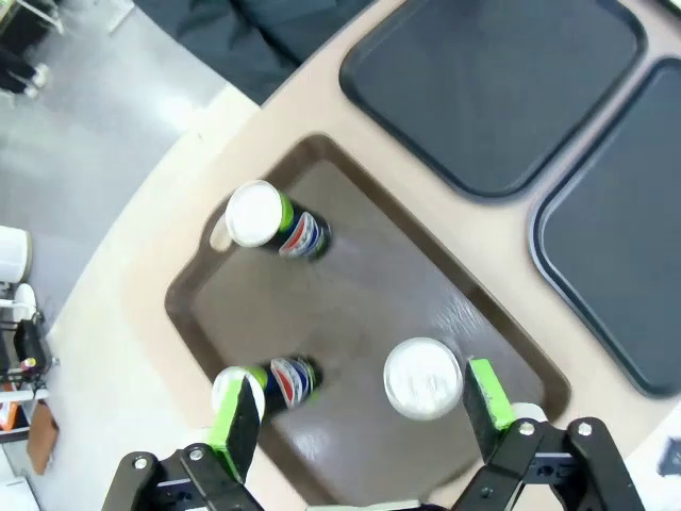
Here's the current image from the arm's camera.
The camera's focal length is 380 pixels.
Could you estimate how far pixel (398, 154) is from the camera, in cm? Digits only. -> 38.7
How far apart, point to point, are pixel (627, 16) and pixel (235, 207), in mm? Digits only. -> 522
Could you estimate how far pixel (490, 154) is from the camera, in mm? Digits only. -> 357
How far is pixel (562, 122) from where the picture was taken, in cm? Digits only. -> 33.6
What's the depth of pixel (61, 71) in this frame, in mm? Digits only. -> 1794
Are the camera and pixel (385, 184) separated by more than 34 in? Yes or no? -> no
